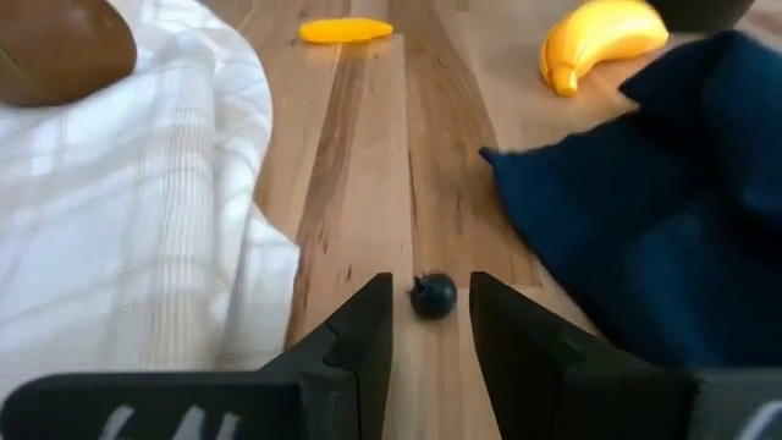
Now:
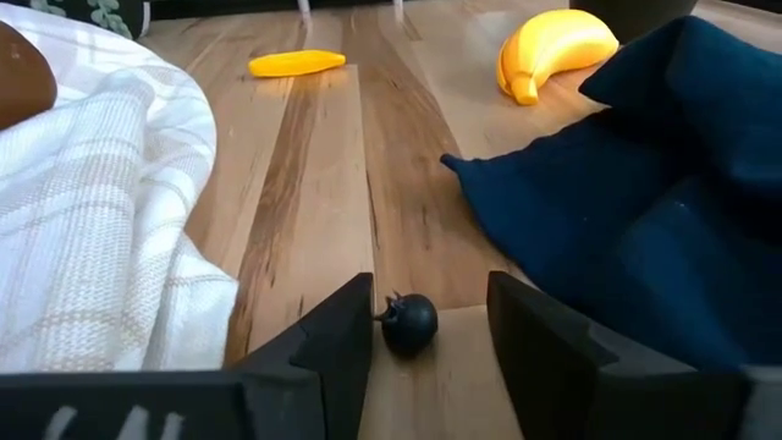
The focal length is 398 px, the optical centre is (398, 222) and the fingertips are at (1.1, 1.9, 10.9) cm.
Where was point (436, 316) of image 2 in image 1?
[456, 294]
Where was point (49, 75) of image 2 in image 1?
[132, 43]
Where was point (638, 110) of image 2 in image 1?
[671, 119]
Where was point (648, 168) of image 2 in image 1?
[669, 178]
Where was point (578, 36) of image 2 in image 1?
[627, 27]
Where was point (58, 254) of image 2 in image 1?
[161, 212]
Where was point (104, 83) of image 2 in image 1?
[172, 46]
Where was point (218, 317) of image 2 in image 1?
[285, 276]
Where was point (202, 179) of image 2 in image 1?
[263, 148]
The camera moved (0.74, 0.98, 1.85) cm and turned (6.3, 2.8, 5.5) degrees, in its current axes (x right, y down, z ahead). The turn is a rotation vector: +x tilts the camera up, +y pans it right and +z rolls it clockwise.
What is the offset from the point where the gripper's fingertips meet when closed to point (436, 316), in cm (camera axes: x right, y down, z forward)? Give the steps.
In image 1: (456, 294)
Lens distortion: small
Corrected for the turn = (456, 294) rotated by (-6.3, -2.8, -5.5) degrees = (446, 334)
Parallax in y = 334 - 316 = 18 px
Pixels from centre = 334 - 222 = 112 px
Depth = (focal length * move down - pixels from centre * move ahead) / parallax = (398 * 0.98 - 112 * 1.85) / 18 = (390.04 - 207.2) / 18 = 182.84 / 18 = 10.2 cm
Right of the camera = (x - centre x) * depth / focal length = (436 - 398) * 10.2 / 398 = 1.0 cm
Down from the camera = (y - centre y) * depth / focal length = (316 - 222) * 10.2 / 398 = 2.4 cm
Offset = (right, down, depth) - fingertips = (1.0, 2.4, 10.2) - (1.1, 1.9, 10.9) = (-0.1, 0.5, -0.7) cm
Between the fingers? yes
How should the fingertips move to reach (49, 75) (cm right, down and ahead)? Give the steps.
In image 1: (132, 43)
Lens distortion: small
Corrected for the turn = (132, 43) rotated by (-6.3, -2.8, -5.5) degrees = (100, 115)
Parallax in x = 100 - 49 = 51 px
Pixels from centre = 100 - 398 = -298 px
Depth = (focal length * move right - pixels from centre * move ahead) / parallax = (398 * 0.74 - (-298) * 1.85) / 51 = (294.52 - (-551.3)) / 51 = 845.82 / 51 = 16.6 cm
Right of the camera ≈ -14.8 cm
Down from the camera ≈ -6.2 cm
Offset = (right, down, depth) - fingertips = (-14.8, -6.2, 16.6) - (1.1, 1.9, 10.9) = (-15.9, -8.1, 5.7) cm
Between the fingers? no
